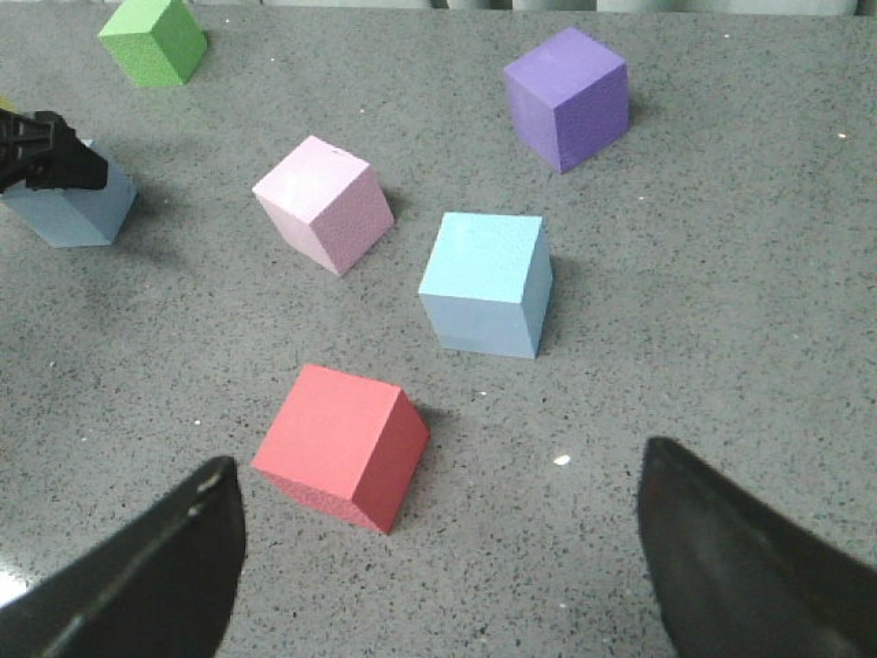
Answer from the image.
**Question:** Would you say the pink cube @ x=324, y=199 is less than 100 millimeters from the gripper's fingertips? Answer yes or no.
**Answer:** No.

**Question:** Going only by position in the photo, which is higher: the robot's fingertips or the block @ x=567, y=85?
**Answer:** The block @ x=567, y=85.

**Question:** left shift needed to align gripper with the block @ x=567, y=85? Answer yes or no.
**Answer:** No.

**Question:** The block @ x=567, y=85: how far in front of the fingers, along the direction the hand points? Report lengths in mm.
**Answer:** 369 millimeters.

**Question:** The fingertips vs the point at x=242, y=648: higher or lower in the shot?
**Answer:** Higher.

